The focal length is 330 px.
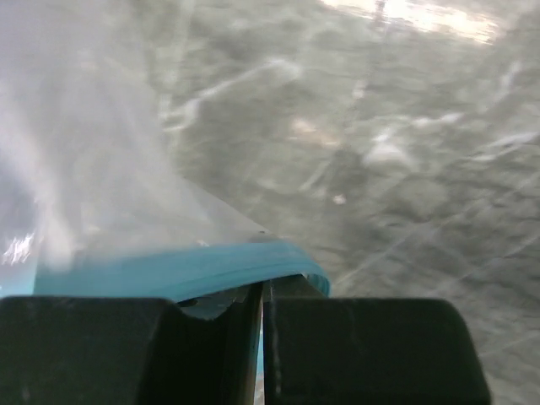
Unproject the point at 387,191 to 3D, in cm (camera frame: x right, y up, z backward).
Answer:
(5.4, 0.5, -15.9)

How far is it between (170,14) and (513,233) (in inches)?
8.96

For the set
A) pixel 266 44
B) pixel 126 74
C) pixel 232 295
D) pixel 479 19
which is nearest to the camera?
pixel 232 295

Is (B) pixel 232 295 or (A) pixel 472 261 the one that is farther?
(A) pixel 472 261

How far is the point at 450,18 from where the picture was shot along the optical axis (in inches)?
4.89

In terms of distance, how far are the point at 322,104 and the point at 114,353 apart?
0.507ft

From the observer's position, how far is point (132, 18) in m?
0.237

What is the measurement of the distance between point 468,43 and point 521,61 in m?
0.019

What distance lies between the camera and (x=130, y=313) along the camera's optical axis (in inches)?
1.33

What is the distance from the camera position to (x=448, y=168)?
14.0cm

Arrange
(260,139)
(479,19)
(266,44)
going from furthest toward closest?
(260,139) → (266,44) → (479,19)

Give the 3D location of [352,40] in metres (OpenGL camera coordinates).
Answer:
(0.034, 0.072, -0.149)

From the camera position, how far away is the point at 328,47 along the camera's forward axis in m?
0.156

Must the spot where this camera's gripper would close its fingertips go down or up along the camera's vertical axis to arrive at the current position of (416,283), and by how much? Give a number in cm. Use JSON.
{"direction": "down", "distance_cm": 2.3}

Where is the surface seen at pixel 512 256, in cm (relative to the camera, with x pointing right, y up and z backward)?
(9.7, -2.3, -13.5)

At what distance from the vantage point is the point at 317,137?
0.174 metres

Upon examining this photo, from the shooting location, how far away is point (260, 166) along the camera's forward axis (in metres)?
0.205

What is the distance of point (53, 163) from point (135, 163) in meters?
0.075

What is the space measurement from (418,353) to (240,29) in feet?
0.628

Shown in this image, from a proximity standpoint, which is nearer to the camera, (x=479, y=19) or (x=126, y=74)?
(x=479, y=19)

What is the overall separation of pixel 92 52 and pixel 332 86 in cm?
20.4

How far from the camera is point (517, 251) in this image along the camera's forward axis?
0.437ft

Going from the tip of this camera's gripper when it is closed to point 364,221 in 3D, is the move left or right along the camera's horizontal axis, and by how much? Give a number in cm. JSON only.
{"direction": "right", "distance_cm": 5.1}

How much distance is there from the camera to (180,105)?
0.763 feet

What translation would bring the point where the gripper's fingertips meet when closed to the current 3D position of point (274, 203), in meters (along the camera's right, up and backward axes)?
(0.004, 0.017, -0.057)

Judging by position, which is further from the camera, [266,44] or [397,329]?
[266,44]

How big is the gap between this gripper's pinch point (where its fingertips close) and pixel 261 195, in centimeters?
6.6
